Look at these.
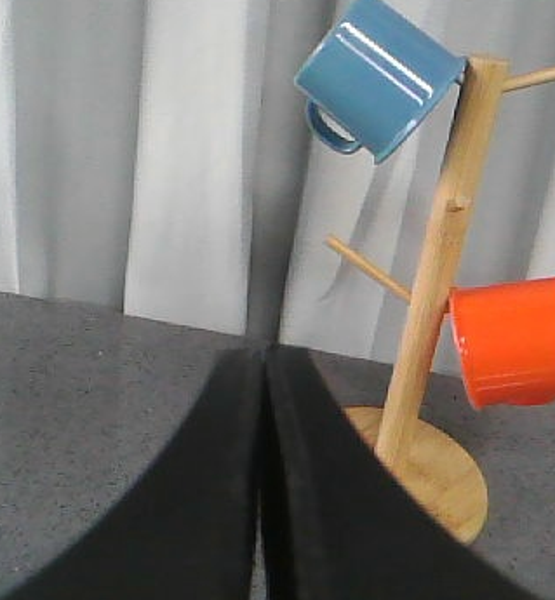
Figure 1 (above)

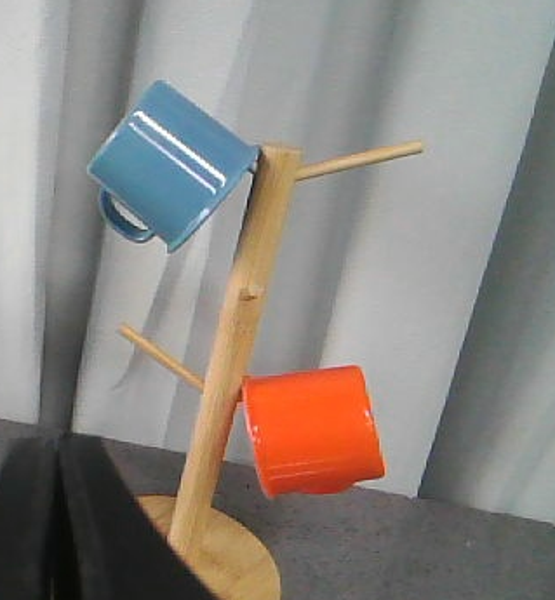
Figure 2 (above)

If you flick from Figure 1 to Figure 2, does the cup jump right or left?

left

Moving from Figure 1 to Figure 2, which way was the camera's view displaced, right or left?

right

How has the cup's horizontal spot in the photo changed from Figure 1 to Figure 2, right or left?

left

